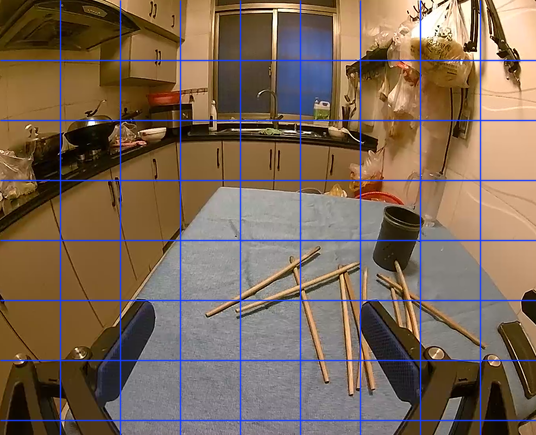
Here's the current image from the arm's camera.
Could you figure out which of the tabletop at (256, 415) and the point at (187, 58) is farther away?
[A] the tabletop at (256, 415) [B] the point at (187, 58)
[B]
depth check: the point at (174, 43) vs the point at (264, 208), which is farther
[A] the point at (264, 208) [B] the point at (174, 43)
[B]
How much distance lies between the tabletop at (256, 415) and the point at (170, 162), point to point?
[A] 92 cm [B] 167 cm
[B]
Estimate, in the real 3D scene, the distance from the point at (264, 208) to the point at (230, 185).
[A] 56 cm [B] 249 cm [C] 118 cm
[C]
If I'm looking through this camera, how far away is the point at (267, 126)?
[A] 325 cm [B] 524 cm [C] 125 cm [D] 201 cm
[D]
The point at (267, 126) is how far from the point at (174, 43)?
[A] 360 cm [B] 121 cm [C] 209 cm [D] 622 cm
[B]
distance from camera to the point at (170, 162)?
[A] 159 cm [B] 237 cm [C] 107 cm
[A]
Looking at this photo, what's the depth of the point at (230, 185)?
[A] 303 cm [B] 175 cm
[B]
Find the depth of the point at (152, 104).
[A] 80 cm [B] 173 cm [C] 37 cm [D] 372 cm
[B]
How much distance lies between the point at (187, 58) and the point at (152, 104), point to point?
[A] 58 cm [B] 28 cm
[A]
